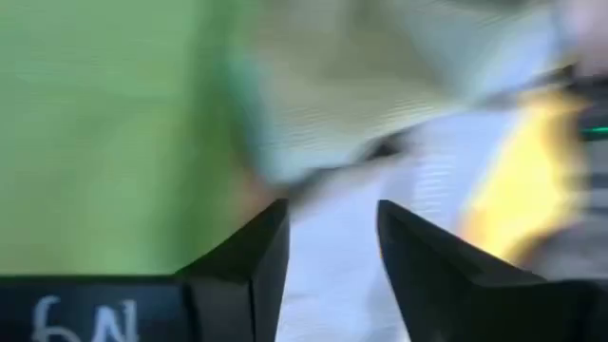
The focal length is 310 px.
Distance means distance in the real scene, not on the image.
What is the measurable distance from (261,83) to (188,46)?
0.036 metres

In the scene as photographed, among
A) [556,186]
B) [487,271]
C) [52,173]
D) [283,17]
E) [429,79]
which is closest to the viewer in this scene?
[487,271]

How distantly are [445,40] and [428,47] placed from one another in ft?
0.038

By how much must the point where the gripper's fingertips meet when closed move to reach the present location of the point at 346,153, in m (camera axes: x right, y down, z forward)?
(0.010, -0.028, 0.052)

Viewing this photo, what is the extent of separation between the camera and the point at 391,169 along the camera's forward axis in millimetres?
177

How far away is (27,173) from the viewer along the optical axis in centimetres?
11.8

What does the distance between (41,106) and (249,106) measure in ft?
0.264

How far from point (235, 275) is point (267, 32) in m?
0.125

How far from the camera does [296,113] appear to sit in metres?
0.150

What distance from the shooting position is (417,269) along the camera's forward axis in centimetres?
7.6

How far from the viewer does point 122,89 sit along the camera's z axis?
0.129 metres

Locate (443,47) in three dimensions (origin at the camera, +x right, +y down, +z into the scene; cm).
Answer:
(8.1, -7.4, 18.3)

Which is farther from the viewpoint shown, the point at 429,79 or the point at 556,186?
the point at 556,186

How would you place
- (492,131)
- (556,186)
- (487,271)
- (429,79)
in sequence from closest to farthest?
(487,271)
(429,79)
(492,131)
(556,186)

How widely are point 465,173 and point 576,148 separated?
0.632ft

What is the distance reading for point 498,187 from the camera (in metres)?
0.249

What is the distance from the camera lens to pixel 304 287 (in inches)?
6.68

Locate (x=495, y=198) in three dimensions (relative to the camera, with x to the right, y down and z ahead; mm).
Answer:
(153, 22, 249)

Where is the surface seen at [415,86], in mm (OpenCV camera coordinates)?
(63, -49, 177)

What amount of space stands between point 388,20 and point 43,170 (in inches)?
7.08

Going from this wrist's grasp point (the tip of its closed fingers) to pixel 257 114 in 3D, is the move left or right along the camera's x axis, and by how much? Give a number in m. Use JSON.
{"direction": "left", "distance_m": 0.034}

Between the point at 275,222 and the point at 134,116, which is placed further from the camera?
the point at 134,116

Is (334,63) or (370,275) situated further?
(370,275)

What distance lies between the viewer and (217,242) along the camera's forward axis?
0.149 meters

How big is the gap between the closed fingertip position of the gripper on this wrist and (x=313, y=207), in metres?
0.051

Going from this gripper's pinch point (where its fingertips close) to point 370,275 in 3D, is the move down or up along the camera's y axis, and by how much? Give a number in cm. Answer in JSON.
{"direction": "down", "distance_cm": 4.5}

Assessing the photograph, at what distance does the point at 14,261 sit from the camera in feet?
0.381
